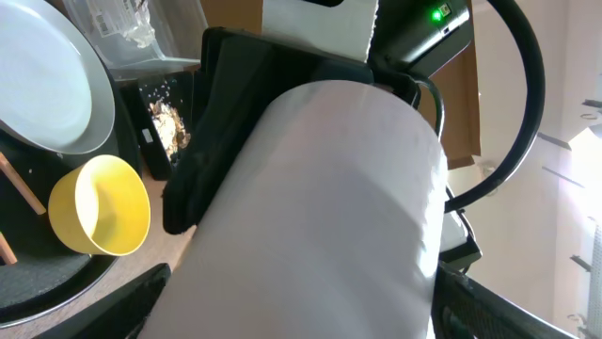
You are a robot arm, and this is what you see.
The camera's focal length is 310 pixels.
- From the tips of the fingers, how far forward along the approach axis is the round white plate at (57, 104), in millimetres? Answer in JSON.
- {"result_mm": 288}
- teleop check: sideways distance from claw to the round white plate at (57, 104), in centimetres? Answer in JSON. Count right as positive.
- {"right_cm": -29.3}
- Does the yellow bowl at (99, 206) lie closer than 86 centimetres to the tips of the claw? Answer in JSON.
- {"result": true}
